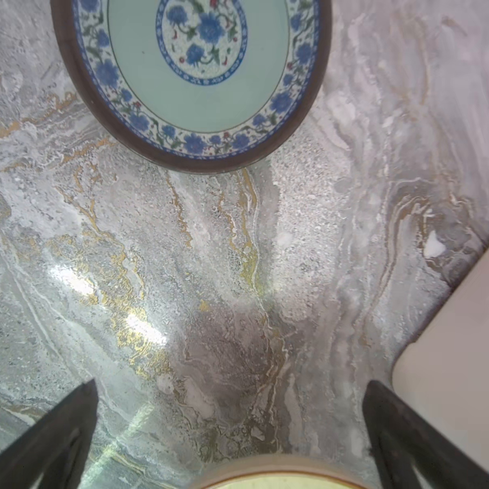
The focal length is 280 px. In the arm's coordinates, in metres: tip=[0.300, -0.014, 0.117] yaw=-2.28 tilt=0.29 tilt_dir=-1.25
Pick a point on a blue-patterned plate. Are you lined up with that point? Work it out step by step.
Blue-patterned plate: pixel (193, 76)
Where the gripper would land: (204, 281)
Error right in the image: about -0.004 m
Error up in the image: about 0.126 m
Image right, in the arm's axes = (cos(yaw), sin(yaw)) = (cos(-2.28), sin(-2.28)) = (-0.651, -0.759)
Image up, in the arm's axes = (-sin(yaw), cos(yaw)) = (0.759, -0.651)
Move = error right * image right + error up * image up = -0.004 * (-0.651, -0.759) + 0.126 * (0.759, -0.651) = (0.098, -0.079) m
New position = tip + move = (0.300, -0.014) + (0.098, -0.079) = (0.398, -0.093) m
Distance to move = sqrt(0.098^2 + (-0.079)^2) = 0.126 m
Lined up (within 0.02 m)? 0.126 >= 0.02, so no
